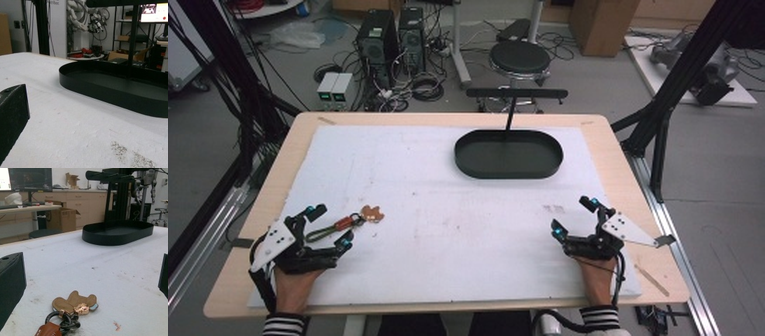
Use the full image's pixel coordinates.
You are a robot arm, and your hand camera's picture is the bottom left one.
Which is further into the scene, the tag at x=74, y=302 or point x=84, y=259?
point x=84, y=259
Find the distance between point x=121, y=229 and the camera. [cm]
60.5
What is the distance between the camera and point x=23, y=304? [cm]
19.5
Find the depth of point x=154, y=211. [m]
3.852
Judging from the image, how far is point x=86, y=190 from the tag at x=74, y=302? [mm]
3010
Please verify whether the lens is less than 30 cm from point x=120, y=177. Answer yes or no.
no
